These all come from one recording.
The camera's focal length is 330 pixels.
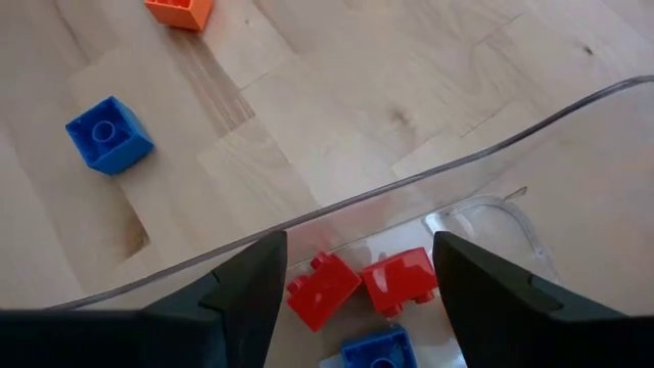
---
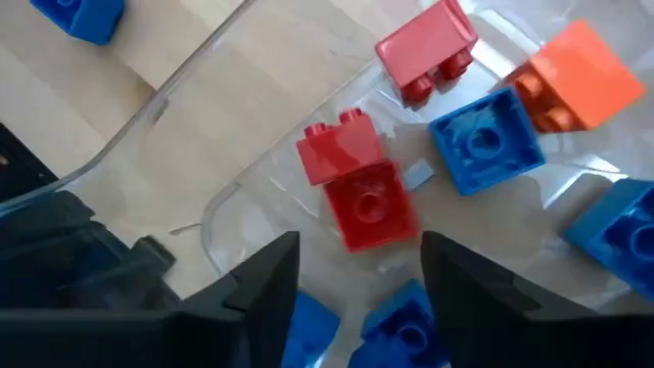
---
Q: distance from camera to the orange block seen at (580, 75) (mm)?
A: 109 millimetres
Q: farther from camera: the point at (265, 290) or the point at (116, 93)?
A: the point at (116, 93)
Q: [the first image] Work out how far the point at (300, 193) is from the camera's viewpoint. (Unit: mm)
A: 199 millimetres
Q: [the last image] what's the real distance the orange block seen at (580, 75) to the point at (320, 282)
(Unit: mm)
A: 142 millimetres
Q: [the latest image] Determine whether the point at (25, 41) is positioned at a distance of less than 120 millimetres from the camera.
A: no
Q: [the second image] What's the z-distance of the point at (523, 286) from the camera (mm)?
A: 68 millimetres
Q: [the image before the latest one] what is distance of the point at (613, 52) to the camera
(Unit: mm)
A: 213 millimetres
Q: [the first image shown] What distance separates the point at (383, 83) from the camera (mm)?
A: 214 millimetres
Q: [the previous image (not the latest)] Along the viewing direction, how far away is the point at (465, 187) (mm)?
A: 196 millimetres
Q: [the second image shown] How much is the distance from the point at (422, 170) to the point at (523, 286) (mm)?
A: 93 millimetres
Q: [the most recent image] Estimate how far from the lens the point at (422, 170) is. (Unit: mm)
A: 157 millimetres
